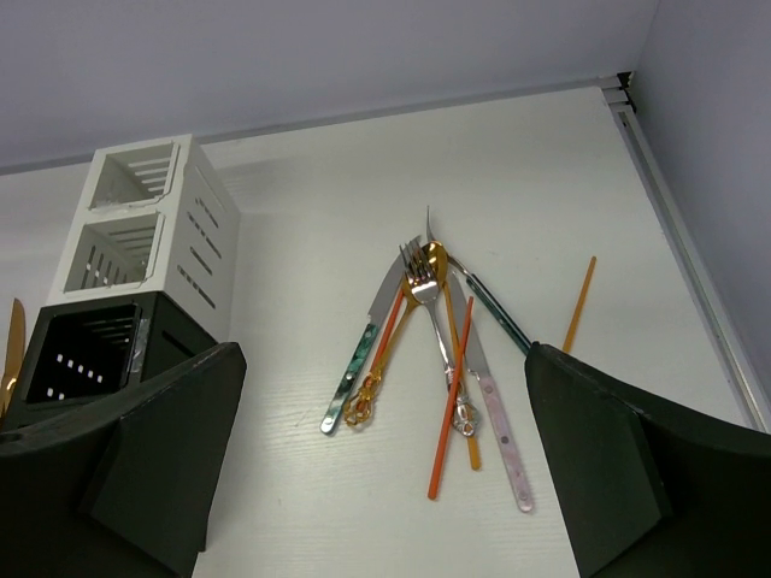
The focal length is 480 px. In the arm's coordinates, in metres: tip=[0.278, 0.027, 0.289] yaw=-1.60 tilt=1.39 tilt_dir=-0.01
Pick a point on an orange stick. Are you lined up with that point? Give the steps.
Orange stick: pixel (466, 322)
Going straight down, the gripper lands at: (433, 485)
Offset right in the image ≈ 0.041 m
Offset up in the image ≈ 0.148 m
Image right, in the arm's axes = (cos(yaw), sin(yaw)) = (cos(-1.60), sin(-1.60)) = (-0.029, -1.000)
Image up, in the arm's axes = (-sin(yaw), cos(yaw)) = (1.000, -0.029)
Move = offset right × image right + offset up × image up = 0.041 × (-0.029, -1.000) + 0.148 × (1.000, -0.029) = (0.147, -0.045) m
New position = tip + move = (0.278, 0.027) + (0.147, -0.045) = (0.425, -0.018) m
Length of the move = √(0.147² + (-0.045)²) = 0.154 m
Lined up (within 0.02 m)? 0.154 ≥ 0.02, so no
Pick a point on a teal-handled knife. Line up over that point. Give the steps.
Teal-handled knife: pixel (381, 306)
Going straight down, the gripper lands at: (433, 485)
Offset right in the image ≈ -0.044 m
Offset up in the image ≈ 0.174 m
Image right, in the arm's axes = (cos(yaw), sin(yaw)) = (cos(-1.60), sin(-1.60)) = (-0.029, -1.000)
Image up, in the arm's axes = (-sin(yaw), cos(yaw)) = (1.000, -0.029)
Move = offset right × image right + offset up × image up = -0.044 × (-0.029, -1.000) + 0.174 × (1.000, -0.029) = (0.175, 0.039) m
New position = tip + move = (0.278, 0.027) + (0.175, 0.039) = (0.453, 0.066) m
Length of the move = √(0.175² + 0.039²) = 0.179 m
Already lined up (within 0.02 m)? 0.179 ≥ 0.02, so no
